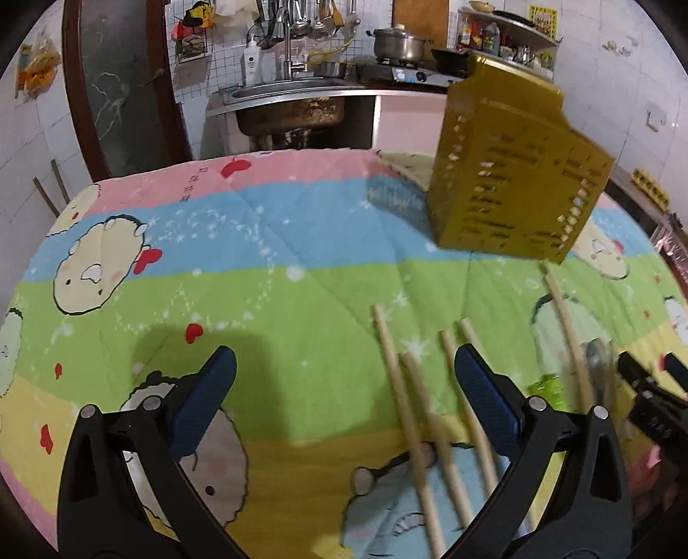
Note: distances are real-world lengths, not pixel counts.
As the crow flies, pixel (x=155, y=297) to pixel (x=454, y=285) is 0.227 meters.
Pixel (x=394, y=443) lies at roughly 0.114 meters from the camera.
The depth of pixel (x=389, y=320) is 0.164 meters.
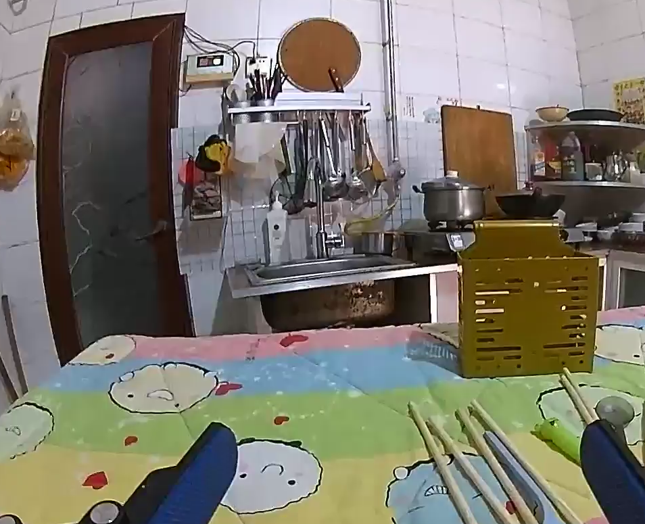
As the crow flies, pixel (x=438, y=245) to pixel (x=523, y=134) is 1.078 meters.
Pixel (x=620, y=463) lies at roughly 0.067 meters from the camera.
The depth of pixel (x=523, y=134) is 2.008 meters.
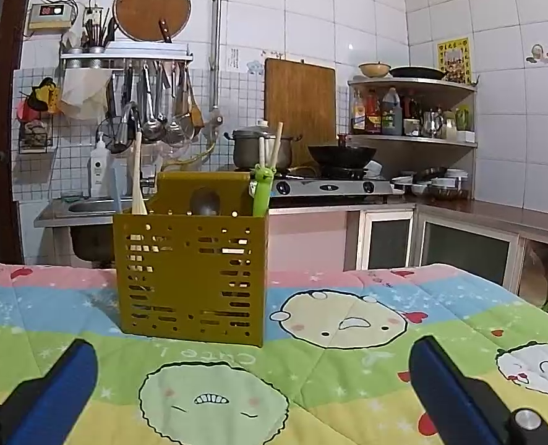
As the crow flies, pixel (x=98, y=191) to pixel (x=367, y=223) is 1.151 meters.
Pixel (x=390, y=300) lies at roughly 0.455 meters from the camera.
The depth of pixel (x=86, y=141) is 1.514 meters.
